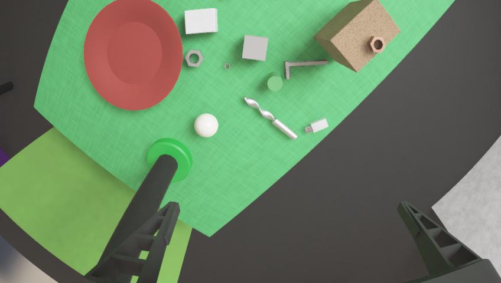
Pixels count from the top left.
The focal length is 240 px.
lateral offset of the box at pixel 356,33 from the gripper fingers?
Roughly 10.4 cm to the right.
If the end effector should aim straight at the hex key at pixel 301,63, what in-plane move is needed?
Move 5.5 cm to the right and 1.3 cm up to align with the hex key at pixel 301,63.
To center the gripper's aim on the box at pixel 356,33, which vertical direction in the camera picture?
That's a move up.
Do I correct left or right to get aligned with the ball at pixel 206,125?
Left, I think.
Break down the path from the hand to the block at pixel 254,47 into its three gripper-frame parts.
That's 1.8 cm to the left, 3.9 cm up and 27.5 cm forward.
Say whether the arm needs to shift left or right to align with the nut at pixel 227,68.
I'm going with left.
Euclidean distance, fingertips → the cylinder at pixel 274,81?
Roughly 27.4 cm.
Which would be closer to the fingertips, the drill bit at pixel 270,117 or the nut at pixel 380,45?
The nut — that one's closer.
